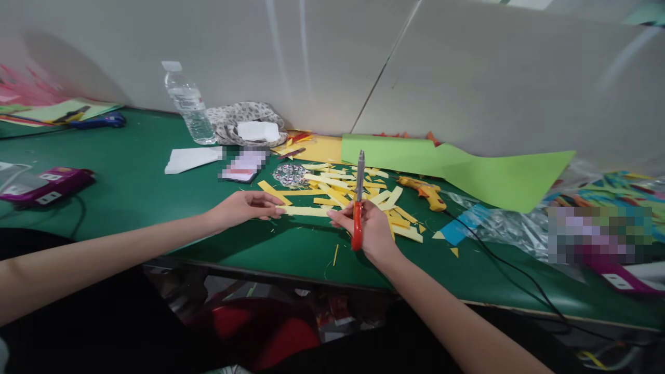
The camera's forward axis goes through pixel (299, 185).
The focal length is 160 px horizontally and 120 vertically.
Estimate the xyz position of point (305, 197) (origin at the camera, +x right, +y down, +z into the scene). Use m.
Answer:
(0.014, 0.036, 0.358)

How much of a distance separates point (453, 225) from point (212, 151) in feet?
2.046

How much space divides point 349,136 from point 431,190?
341mm

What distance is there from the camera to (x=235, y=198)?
10.07 inches

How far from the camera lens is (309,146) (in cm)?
52.9

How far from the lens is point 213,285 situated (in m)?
0.741

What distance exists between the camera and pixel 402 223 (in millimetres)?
327

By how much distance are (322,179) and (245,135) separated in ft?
0.921

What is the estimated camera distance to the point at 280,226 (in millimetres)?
300

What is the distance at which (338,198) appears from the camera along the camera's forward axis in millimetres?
364

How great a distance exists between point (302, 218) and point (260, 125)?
1.340ft

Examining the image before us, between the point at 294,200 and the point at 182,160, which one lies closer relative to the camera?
the point at 294,200

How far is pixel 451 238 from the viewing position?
0.323 m

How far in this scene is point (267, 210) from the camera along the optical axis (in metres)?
0.261

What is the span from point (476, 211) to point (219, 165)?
25.18 inches

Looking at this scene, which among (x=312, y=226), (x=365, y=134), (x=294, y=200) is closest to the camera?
(x=312, y=226)

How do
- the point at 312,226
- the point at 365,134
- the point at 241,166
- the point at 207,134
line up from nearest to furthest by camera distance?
the point at 312,226
the point at 241,166
the point at 207,134
the point at 365,134

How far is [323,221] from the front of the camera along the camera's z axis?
1.036 ft

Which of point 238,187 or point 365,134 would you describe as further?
point 365,134

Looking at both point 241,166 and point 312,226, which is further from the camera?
point 241,166

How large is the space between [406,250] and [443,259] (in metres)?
0.069

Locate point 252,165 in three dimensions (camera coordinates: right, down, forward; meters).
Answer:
(-0.117, -0.065, 0.405)

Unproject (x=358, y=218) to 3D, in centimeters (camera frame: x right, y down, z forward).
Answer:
(7.9, 5.9, 21.9)
